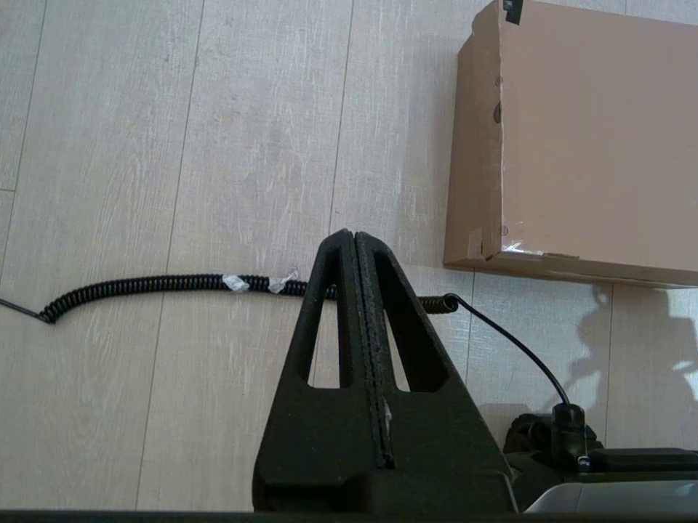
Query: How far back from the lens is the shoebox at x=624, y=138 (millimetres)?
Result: 558
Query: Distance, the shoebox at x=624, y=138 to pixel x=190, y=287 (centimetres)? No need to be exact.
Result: 54
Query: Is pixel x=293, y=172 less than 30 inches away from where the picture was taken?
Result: yes
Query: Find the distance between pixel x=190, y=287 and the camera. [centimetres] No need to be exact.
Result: 57
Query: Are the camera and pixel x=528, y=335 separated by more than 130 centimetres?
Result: no
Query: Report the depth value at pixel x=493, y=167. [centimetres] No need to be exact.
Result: 54
